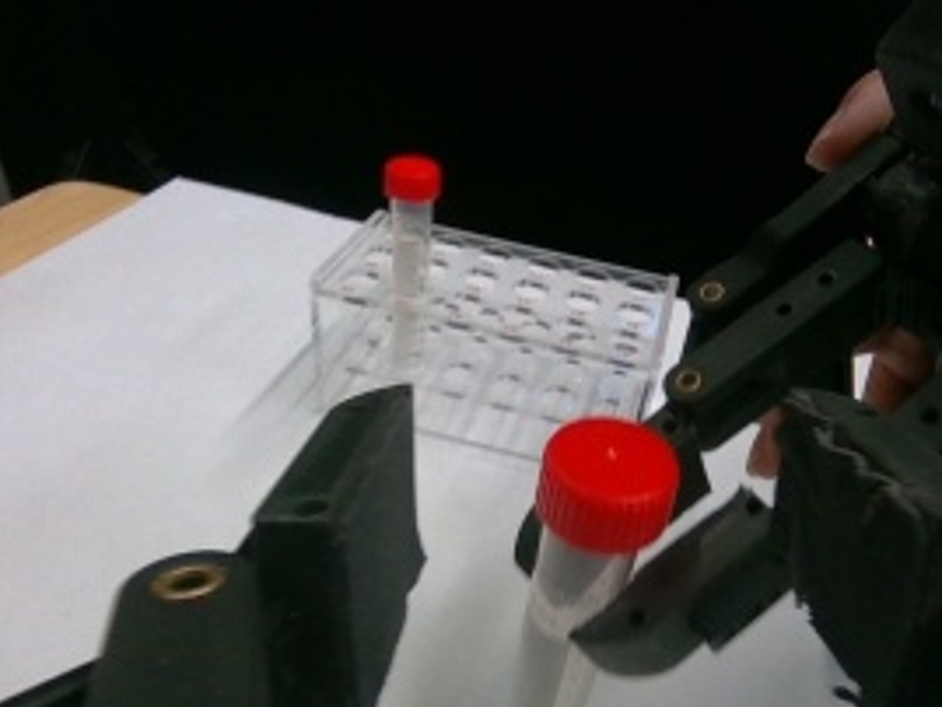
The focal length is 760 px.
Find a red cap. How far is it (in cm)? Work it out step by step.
Position in the image: (607, 474)
Edges: (597, 552), (619, 417)
Size in the image = √((619 − 597)² + (552 − 417)²) = 137 px
True size ≈ 2.2 cm
Depth = focal length × true size / size in the image = 760 × 2.2 / 137 = 12.2 cm
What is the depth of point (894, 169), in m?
0.16
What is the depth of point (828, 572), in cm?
8.8
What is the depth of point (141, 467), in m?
0.33
